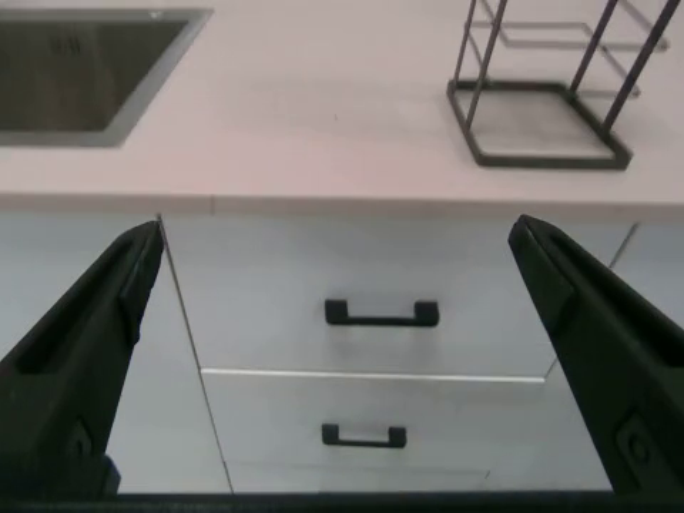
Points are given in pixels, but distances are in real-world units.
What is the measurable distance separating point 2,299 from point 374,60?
468 millimetres

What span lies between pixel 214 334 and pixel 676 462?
41.6cm

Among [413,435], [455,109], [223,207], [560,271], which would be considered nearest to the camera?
[560,271]

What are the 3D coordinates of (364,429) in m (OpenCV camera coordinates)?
(0.026, 0.216, 0.579)

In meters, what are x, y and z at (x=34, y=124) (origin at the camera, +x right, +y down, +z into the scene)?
(-0.490, -0.210, 0.702)

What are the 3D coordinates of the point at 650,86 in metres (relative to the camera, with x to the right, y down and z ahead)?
(0.328, -0.182, 0.524)

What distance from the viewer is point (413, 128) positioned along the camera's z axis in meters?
0.420

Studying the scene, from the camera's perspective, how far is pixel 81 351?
0.078m

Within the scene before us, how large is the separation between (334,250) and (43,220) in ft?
0.756

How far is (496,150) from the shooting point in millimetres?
391

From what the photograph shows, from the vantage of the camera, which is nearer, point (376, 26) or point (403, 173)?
point (403, 173)

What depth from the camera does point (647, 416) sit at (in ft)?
0.269

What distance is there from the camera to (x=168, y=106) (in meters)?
0.437

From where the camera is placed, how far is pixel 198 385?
507 mm

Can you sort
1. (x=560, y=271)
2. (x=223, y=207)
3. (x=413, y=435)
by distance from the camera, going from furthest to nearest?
(x=413, y=435)
(x=223, y=207)
(x=560, y=271)

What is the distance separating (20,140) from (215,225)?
0.193 m

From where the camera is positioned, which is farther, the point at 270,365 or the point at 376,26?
the point at 376,26

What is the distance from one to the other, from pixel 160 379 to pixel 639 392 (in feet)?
1.642

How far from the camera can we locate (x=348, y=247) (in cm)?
37.8

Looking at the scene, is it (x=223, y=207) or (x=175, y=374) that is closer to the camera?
(x=223, y=207)

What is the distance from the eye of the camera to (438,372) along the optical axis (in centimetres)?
50.2

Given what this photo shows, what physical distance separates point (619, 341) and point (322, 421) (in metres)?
0.515

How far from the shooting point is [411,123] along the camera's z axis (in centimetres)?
43.0
